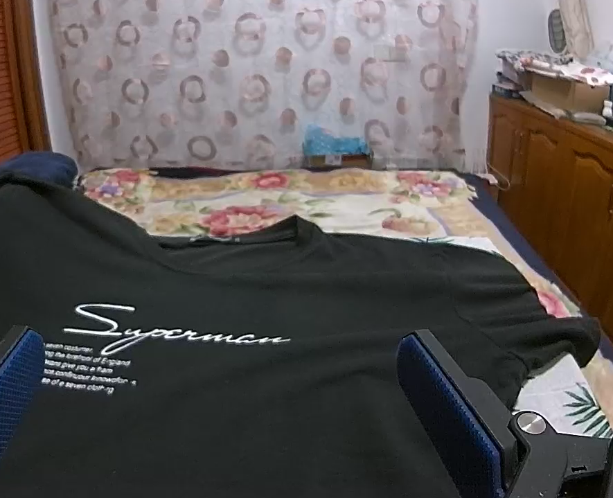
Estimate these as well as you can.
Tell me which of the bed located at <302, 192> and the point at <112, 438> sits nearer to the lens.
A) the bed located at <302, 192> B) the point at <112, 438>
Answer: B)
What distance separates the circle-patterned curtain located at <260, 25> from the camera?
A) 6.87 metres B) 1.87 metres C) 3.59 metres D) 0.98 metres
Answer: B)
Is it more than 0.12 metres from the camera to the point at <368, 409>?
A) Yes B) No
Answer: A)
